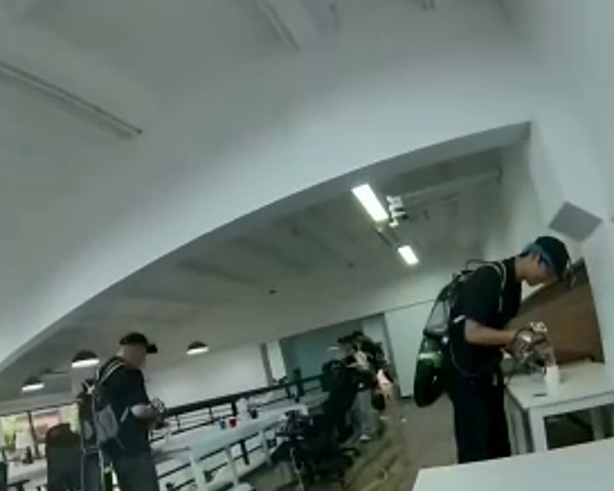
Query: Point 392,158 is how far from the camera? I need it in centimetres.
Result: 200 centimetres
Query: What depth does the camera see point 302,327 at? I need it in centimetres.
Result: 459 centimetres
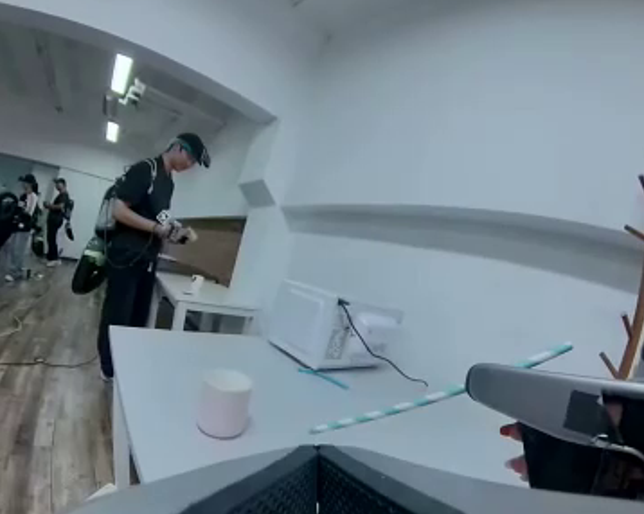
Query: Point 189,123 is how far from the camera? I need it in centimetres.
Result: 411 centimetres
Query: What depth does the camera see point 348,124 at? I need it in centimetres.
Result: 175 centimetres
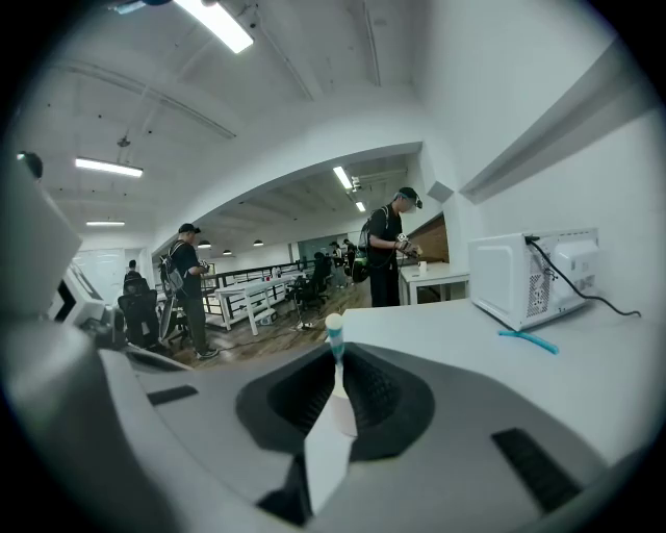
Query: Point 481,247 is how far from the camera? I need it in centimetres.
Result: 41 centimetres
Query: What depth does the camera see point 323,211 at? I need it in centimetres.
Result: 450 centimetres
